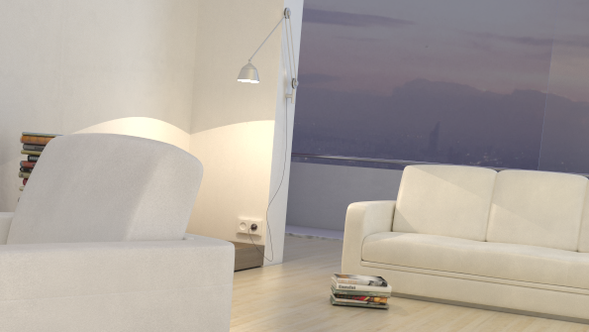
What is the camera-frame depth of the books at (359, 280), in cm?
516.8
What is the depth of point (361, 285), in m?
5.15
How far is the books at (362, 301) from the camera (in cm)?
518.5
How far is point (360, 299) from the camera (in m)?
5.16
